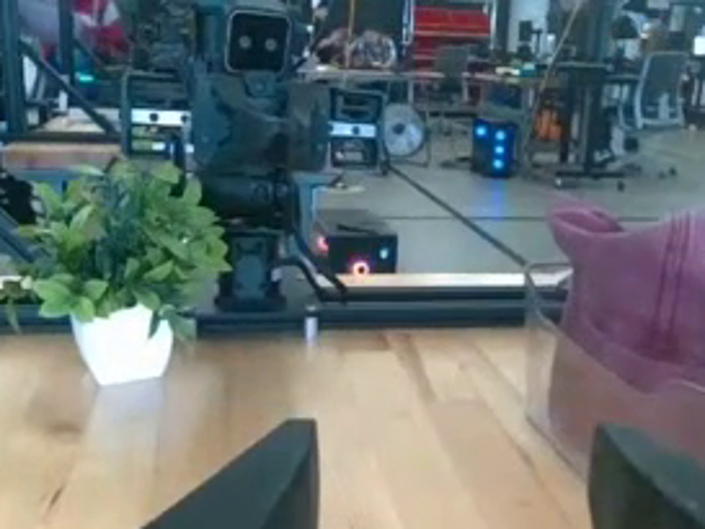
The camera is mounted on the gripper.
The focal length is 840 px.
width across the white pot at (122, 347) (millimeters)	67
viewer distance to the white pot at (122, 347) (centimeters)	60
